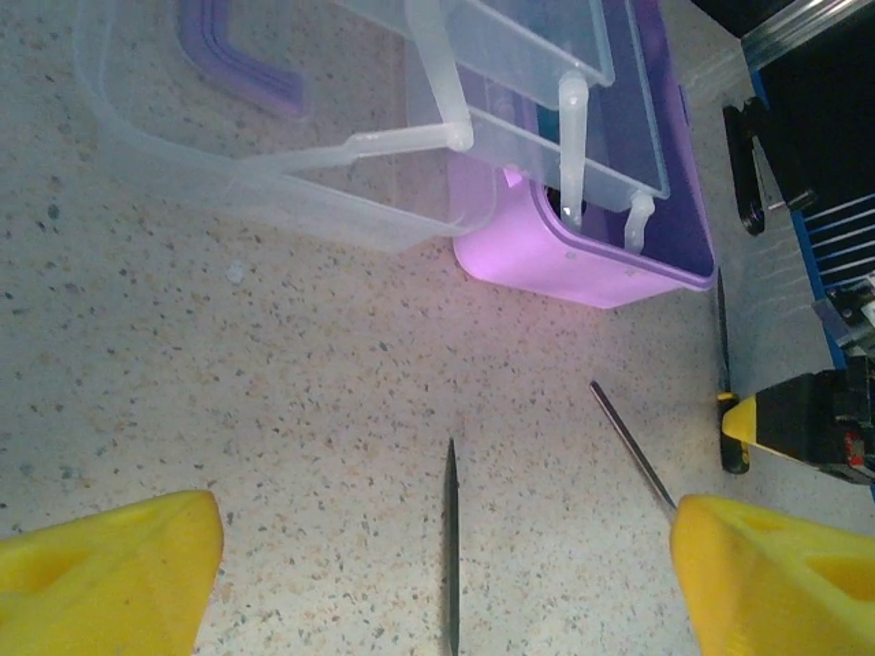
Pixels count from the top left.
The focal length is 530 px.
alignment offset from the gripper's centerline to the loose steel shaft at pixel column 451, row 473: right by 0.3 centimeters / down by 10.2 centimeters
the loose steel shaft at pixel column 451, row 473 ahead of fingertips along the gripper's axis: 12.4 centimeters
